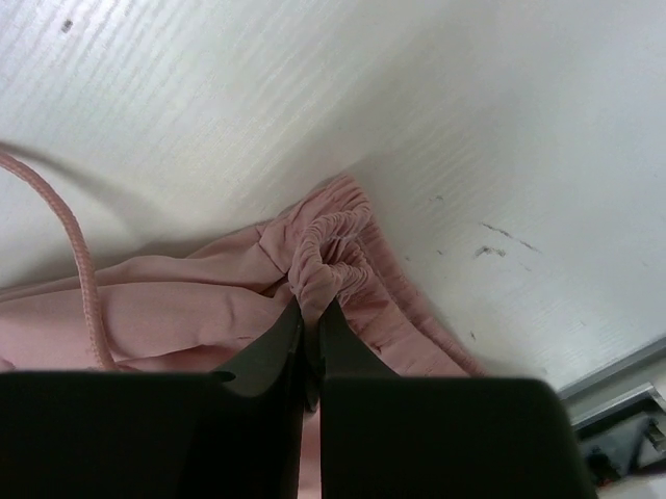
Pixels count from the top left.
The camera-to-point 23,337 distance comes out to 0.168 m.
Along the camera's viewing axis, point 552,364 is 0.238 m out.
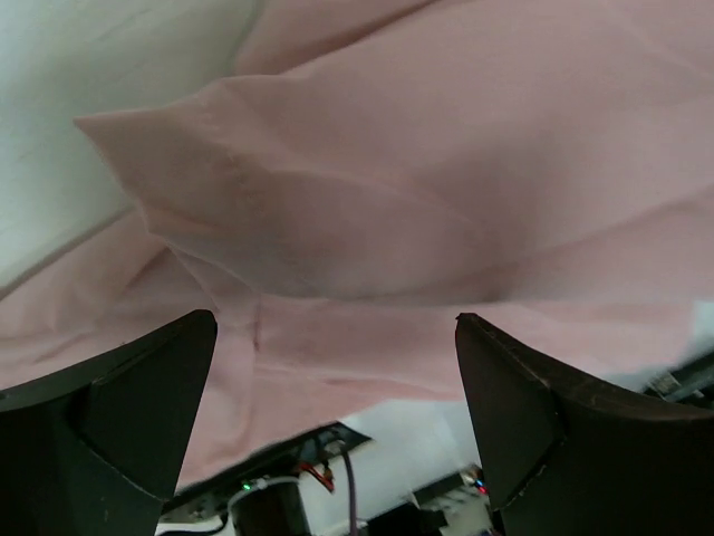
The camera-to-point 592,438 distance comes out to 0.065 m.
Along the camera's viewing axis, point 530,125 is 0.138 m out.
